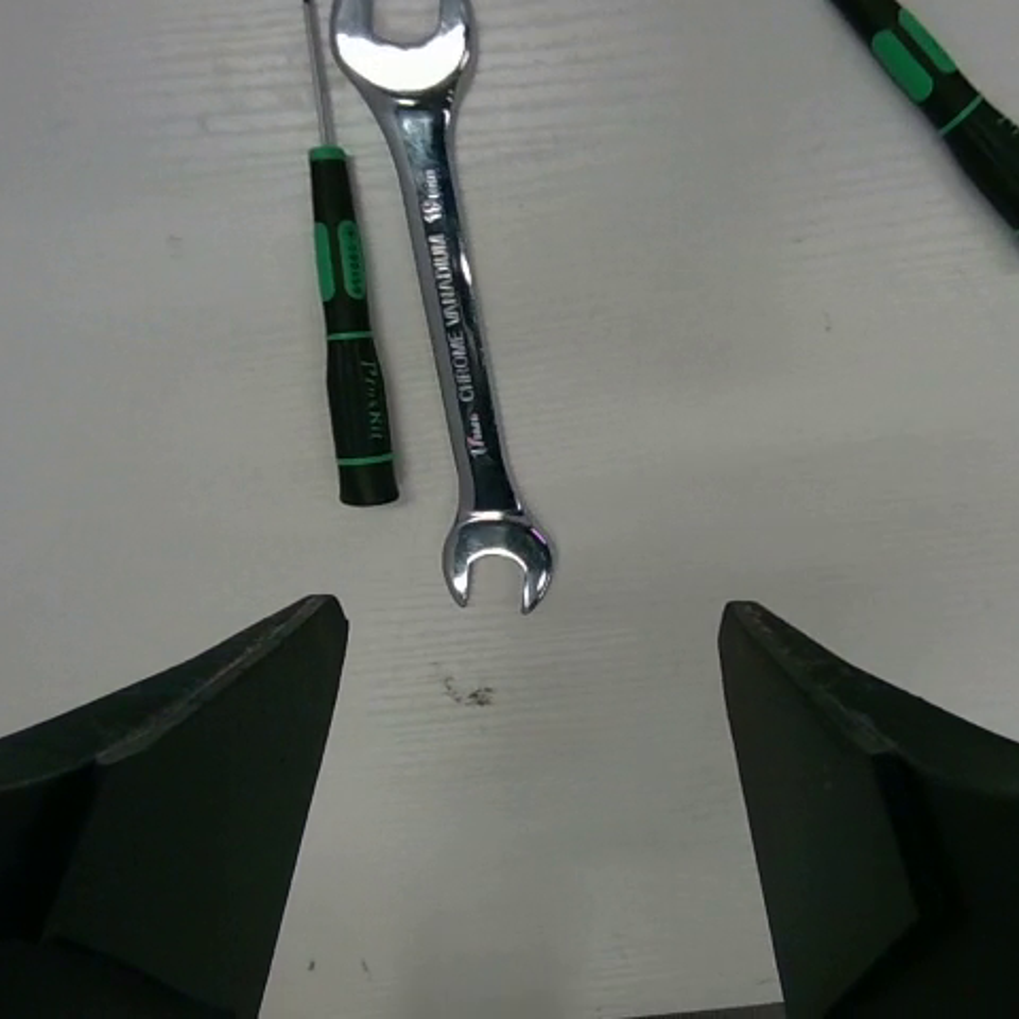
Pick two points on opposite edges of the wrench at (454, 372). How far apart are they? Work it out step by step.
Actual size ≈ 14.1 cm
Endpoints: (405, 46), (482, 556)
Size in the image = √((482 − 405)² + (556 − 46)²) = 516 px
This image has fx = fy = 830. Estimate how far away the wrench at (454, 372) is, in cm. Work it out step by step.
Distance from the camera = focal length × actual size ÷ size in the image = 830 × 14.1 ÷ 516 = 22.7 cm
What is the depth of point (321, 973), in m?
0.295
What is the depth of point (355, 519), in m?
0.251
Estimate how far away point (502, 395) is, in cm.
24.1
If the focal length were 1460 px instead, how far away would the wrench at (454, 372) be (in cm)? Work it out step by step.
Distance from the camera = focal length × actual size ÷ size in the image = 1460 × 14.1 ÷ 516 = 39.9 cm
